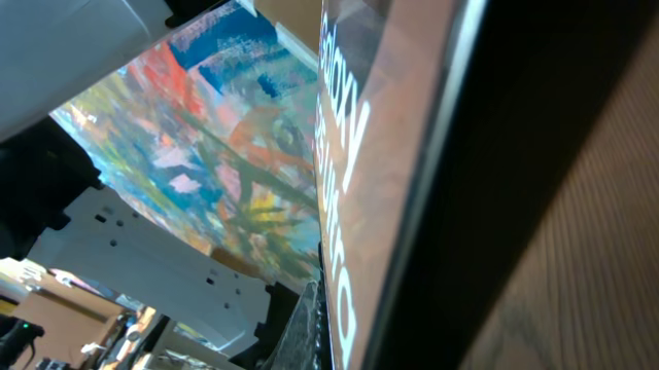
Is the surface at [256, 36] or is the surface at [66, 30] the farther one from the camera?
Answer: The surface at [256, 36] sits farther back.
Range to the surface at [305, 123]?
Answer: Around 901 mm.
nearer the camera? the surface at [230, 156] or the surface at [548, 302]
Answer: The closer one is the surface at [548, 302].
